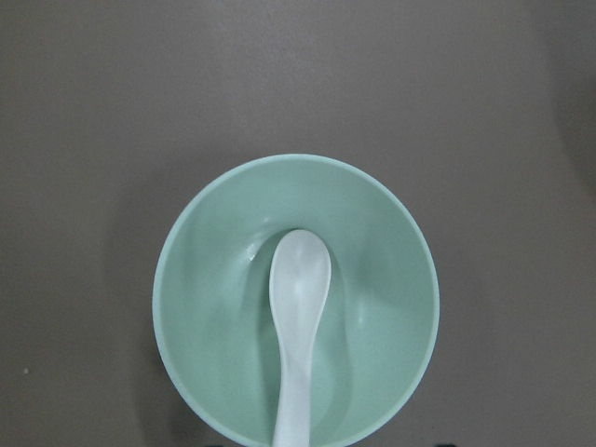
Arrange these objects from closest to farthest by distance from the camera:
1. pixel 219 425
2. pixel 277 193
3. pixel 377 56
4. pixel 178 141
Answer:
pixel 219 425, pixel 277 193, pixel 178 141, pixel 377 56

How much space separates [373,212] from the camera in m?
0.225

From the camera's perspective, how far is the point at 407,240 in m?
0.220

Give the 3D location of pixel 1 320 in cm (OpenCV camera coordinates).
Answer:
(-14.8, 4.7, 21.5)

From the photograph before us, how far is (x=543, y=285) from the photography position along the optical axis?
290 millimetres

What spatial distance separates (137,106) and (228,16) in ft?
0.272

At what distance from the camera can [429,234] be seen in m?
0.277

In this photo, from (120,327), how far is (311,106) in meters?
0.171

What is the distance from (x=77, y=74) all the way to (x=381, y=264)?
20.1 centimetres

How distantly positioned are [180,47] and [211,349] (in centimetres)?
17.7

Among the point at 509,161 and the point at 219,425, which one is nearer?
the point at 219,425

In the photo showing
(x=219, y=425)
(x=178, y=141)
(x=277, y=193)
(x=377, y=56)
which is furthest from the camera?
(x=377, y=56)

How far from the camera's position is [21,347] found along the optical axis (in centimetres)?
21.5

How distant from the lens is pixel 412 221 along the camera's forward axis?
0.216m

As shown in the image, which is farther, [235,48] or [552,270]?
[552,270]

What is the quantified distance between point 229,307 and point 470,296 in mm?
153

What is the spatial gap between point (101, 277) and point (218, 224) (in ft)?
0.236

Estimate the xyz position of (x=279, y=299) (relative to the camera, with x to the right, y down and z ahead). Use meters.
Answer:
(-0.010, 0.040, 0.234)

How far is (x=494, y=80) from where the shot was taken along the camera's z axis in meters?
0.311

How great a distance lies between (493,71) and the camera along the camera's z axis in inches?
12.28

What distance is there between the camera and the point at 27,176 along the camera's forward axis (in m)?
0.230

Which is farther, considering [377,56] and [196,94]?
[377,56]

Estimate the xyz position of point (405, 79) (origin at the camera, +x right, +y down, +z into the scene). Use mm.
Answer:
(73, -99, 294)
